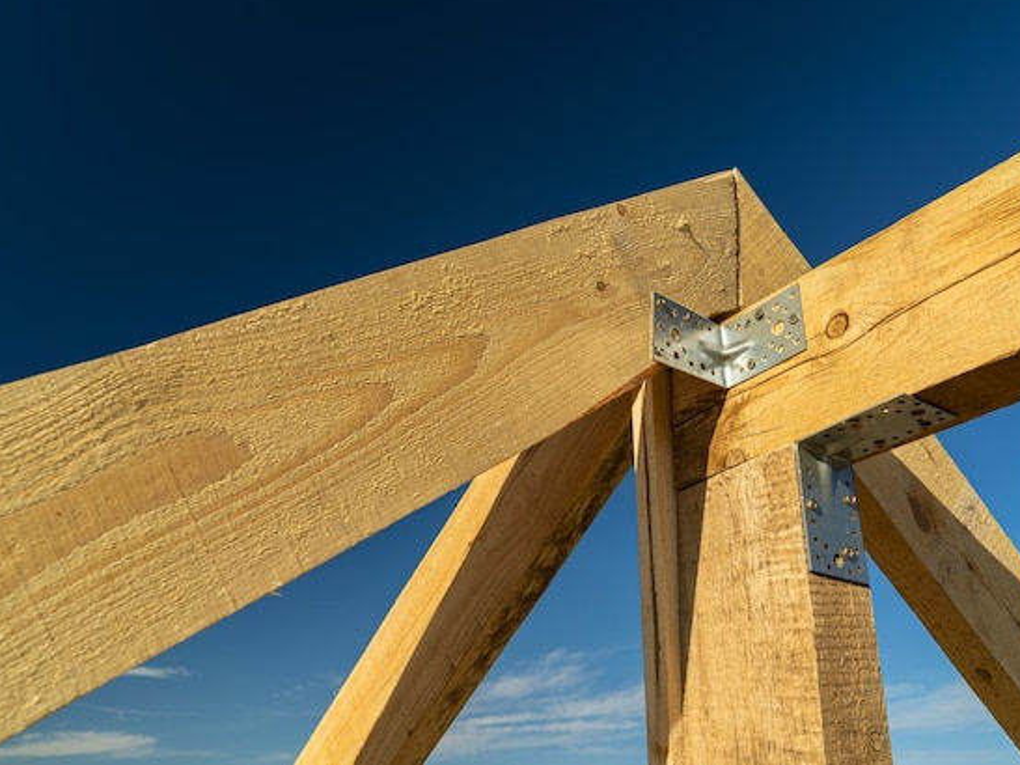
- max dimension of the metal connector plate at <841, 480> (centimetres): 11.5
